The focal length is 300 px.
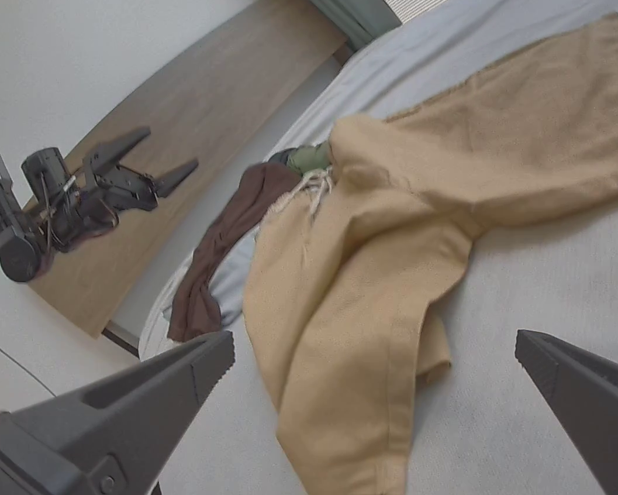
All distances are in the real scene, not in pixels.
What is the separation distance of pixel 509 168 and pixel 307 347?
20.3 centimetres

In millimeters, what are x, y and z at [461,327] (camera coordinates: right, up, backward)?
(93, -54, -177)

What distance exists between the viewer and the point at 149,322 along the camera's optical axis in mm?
840

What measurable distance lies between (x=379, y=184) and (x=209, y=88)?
949 millimetres

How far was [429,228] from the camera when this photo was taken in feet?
0.68

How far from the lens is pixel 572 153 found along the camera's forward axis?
156 mm

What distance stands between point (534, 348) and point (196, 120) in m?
1.07

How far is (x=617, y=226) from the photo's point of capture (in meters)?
0.12

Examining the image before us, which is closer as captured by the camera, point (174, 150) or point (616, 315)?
point (616, 315)

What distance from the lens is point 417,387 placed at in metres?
0.18

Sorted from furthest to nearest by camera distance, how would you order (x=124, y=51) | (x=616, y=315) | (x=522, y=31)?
(x=124, y=51), (x=522, y=31), (x=616, y=315)

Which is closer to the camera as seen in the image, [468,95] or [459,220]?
[459,220]

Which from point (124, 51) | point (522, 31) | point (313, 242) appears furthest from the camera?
point (124, 51)

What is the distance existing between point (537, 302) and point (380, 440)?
0.387ft

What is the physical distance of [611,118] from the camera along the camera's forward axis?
0.13 meters

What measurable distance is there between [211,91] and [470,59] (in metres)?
0.88

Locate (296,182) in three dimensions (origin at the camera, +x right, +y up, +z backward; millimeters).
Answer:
(-22, 107, -508)

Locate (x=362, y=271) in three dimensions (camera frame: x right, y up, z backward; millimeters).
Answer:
(37, -17, -215)

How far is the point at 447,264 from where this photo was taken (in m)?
0.20

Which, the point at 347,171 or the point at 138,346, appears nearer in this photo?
the point at 347,171

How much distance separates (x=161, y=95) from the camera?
885 mm

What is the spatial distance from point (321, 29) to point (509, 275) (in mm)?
1369

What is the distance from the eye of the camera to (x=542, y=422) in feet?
0.36
